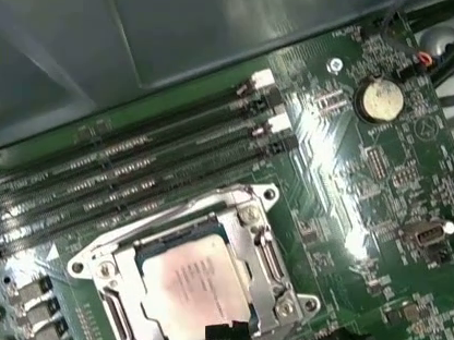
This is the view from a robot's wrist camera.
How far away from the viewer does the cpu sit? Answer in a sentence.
Relative to the camera, the cpu sits at a depth of 19.2 cm.
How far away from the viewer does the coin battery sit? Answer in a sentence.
Relative to the camera, the coin battery sits at a depth of 20.3 cm.
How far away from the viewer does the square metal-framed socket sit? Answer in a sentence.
Relative to the camera, the square metal-framed socket sits at a depth of 19.3 cm.
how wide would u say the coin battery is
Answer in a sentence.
From the image, the width of the coin battery is estimated at 2.3 cm.
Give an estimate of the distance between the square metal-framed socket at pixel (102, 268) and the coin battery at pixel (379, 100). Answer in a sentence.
The coin battery lies at a distance from the square metal-framed socket of about 14.9 cm.
